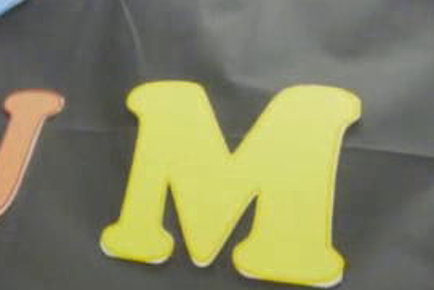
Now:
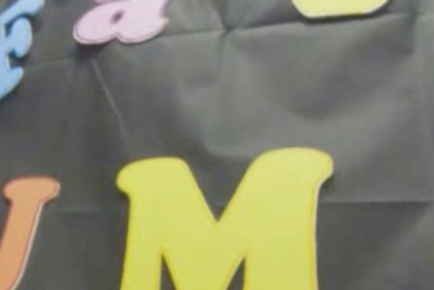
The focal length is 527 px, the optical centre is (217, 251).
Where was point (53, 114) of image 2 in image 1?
[65, 28]
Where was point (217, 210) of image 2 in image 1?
[232, 142]
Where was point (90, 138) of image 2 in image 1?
[102, 55]
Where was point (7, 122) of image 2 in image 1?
[14, 33]
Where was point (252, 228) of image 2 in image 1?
[267, 165]
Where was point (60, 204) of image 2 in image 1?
[62, 120]
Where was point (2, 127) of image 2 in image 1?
[8, 37]
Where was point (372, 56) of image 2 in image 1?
[412, 5]
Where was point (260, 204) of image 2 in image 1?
[279, 140]
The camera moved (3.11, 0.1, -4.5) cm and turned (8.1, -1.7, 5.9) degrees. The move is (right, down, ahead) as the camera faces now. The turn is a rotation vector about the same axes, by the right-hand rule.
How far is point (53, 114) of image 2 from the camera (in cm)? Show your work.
Match in image 1: (65, 28)
Lens distortion: too large to triangulate
Depth ≈ 103.3 cm
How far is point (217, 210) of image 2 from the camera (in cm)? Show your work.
Match in image 1: (232, 142)
Lens distortion: too large to triangulate
Depth ≈ 80.4 cm
